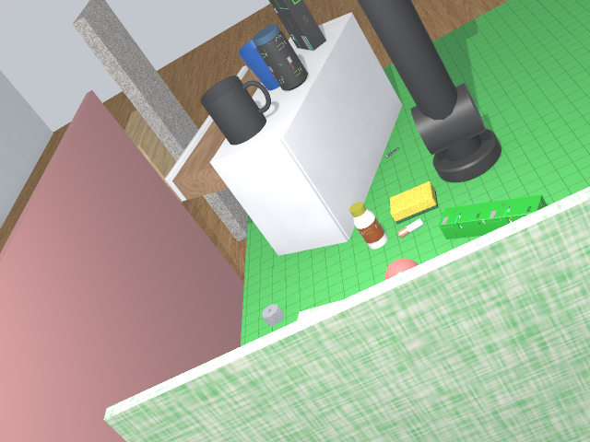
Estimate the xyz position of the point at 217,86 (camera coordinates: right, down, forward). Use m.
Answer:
(-0.157, -0.272, 1.495)

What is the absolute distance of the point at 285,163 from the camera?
142.0cm

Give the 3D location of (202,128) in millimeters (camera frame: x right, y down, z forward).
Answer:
(-213, -213, 1711)

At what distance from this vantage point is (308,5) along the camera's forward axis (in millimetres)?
5150

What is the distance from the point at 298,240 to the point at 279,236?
1.61 inches

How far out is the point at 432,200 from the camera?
1426mm

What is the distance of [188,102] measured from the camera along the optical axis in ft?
16.101

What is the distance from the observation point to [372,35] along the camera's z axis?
160.40 inches

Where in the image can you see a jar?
(280, 57)

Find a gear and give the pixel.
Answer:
[272, 314]

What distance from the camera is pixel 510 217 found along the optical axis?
49.09 inches

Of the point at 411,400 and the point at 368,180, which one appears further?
the point at 368,180

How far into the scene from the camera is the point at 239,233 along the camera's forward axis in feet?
10.096

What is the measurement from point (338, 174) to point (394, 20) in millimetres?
369

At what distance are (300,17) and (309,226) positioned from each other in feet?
1.538

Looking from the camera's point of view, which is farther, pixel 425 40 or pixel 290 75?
pixel 290 75

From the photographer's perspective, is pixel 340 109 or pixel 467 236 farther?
pixel 340 109

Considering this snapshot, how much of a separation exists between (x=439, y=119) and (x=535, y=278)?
0.603 metres

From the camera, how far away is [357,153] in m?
1.609
